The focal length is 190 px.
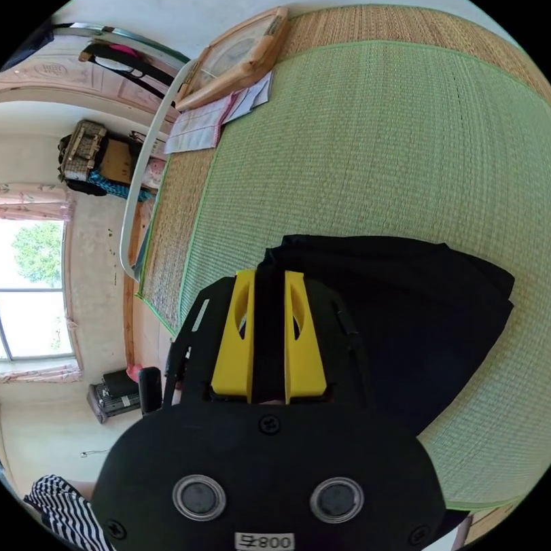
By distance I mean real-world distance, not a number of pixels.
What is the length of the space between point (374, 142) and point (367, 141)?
0.01 m

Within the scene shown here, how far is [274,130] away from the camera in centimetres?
34.1

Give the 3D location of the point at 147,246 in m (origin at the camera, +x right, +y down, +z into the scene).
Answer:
(-0.517, -0.117, 0.666)

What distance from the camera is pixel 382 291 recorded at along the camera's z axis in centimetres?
22.5

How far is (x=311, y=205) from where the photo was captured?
0.30m

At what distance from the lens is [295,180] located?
318 mm

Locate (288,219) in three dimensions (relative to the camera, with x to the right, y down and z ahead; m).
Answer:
(0.023, -0.099, 0.327)

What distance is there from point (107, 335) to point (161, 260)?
3560mm

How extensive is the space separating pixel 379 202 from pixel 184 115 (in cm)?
79.4

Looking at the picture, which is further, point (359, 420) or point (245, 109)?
point (245, 109)

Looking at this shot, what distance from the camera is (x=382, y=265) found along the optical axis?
0.22m

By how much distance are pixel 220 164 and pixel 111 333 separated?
3.93 meters

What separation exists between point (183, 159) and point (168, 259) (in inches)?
14.14

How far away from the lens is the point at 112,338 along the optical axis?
2700 mm

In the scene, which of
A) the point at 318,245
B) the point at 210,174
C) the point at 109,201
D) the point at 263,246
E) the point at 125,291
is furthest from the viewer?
the point at 125,291

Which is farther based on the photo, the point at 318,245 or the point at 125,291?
the point at 125,291

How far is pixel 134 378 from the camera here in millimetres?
2609

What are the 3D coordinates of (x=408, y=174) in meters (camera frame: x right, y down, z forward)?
(0.192, -0.145, 0.212)

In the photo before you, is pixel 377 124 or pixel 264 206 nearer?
pixel 377 124

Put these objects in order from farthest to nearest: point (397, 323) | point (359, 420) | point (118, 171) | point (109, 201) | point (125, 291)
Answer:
point (125, 291) > point (109, 201) > point (118, 171) > point (397, 323) > point (359, 420)

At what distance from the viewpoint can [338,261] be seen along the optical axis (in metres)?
0.26

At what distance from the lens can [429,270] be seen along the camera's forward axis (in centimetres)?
18.8

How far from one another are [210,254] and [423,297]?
432 mm
